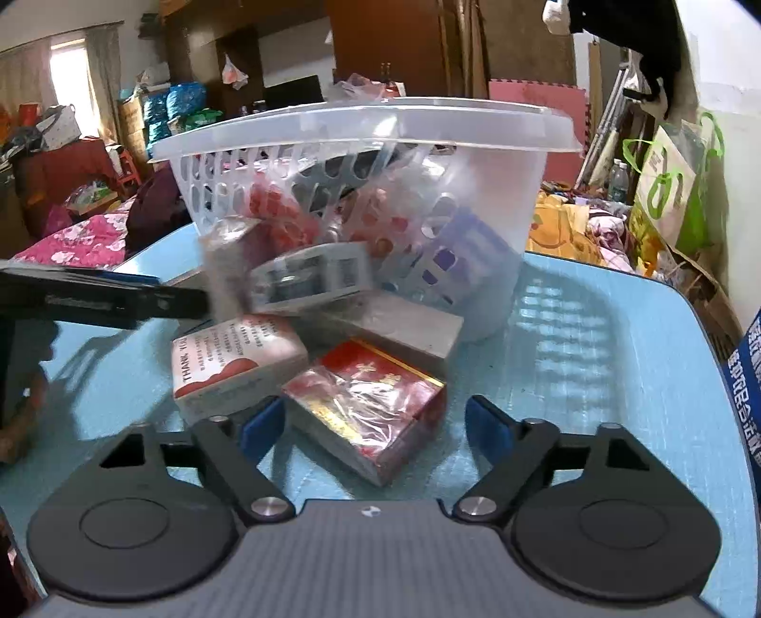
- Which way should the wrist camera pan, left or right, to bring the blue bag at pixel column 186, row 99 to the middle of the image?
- left
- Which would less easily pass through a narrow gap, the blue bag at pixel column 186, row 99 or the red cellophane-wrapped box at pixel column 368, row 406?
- the blue bag
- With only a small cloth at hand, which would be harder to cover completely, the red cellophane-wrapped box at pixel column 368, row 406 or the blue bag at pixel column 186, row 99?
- the blue bag
